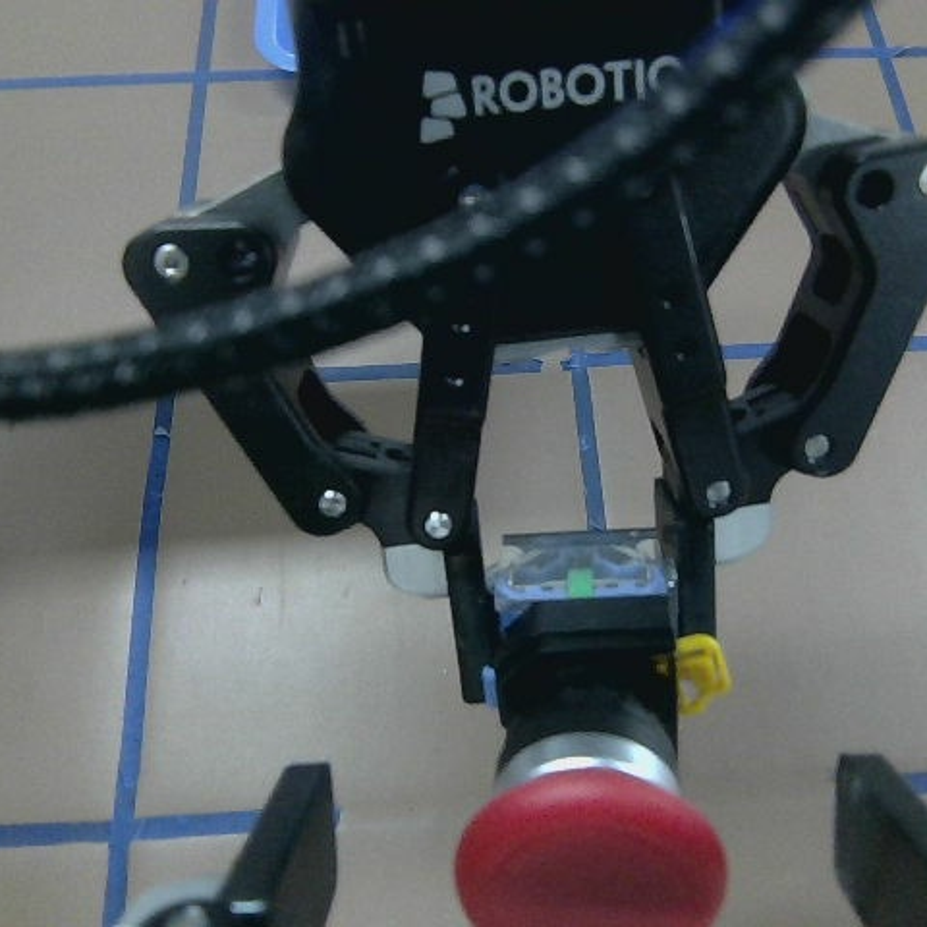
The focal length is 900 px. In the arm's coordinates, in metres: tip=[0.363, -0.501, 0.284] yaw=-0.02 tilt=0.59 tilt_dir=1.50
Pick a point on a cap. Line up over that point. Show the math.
Cap: pixel (591, 866)
Where the gripper would land: (579, 786)
Offset right in the image: about -0.002 m
Offset up in the image: about -0.015 m
Image right, in the arm's axes = (cos(yaw), sin(yaw)) = (cos(-0.02), sin(-0.02)) = (1.000, -0.020)
Image up, in the arm's axes = (-sin(yaw), cos(yaw)) = (0.020, 1.000)
Move = offset right * image right + offset up * image up = -0.002 * (1.000, -0.020) + (-0.015) * (0.020, 1.000) = (-0.002, -0.015) m
Target = tip + move = (0.363, -0.501) + (-0.002, -0.015) = (0.361, -0.516) m
Length of the move = sqrt((-0.002)^2 + (-0.015)^2) = 0.015 m
Lined up before the move (within 0.02 m)? 0.015 < 0.02, so yes
